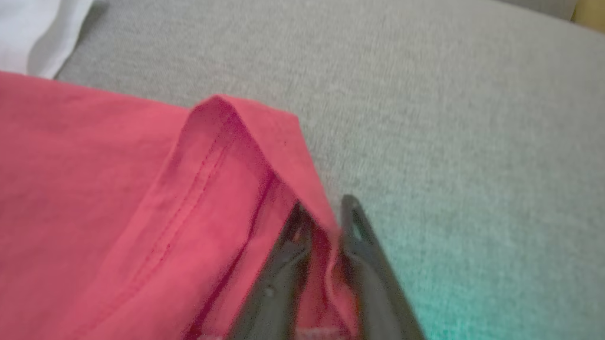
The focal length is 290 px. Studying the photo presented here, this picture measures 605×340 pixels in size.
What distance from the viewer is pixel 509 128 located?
133mm

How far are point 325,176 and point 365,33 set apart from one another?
10.0 cm

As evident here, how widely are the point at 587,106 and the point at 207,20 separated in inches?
8.46

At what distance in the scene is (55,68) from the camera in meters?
0.15

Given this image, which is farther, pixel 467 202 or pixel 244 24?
pixel 244 24

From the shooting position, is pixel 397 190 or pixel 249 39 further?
pixel 249 39

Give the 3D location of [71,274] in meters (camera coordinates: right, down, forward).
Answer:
(-0.072, 0.033, 0.092)

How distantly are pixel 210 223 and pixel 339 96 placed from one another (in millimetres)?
83

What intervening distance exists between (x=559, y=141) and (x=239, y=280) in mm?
156

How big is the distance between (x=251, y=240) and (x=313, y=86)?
0.08m

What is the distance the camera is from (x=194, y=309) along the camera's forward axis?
8.4 centimetres

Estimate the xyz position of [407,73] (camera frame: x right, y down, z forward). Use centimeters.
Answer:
(5.5, -5.0, 15.1)

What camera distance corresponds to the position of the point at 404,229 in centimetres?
10.8

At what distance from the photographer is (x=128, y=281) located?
0.09 meters

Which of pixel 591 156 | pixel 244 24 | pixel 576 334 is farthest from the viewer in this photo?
pixel 244 24

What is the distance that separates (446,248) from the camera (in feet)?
0.34

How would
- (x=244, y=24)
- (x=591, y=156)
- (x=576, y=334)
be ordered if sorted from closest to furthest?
(x=576, y=334) < (x=591, y=156) < (x=244, y=24)

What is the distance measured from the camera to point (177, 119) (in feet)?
0.39

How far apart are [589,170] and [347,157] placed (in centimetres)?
11.3

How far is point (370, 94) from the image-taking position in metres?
0.14

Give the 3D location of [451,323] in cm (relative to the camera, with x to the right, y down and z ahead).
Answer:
(5.0, 5.2, 9.2)

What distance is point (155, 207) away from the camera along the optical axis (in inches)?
3.98

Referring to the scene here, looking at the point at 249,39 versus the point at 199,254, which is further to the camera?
the point at 249,39
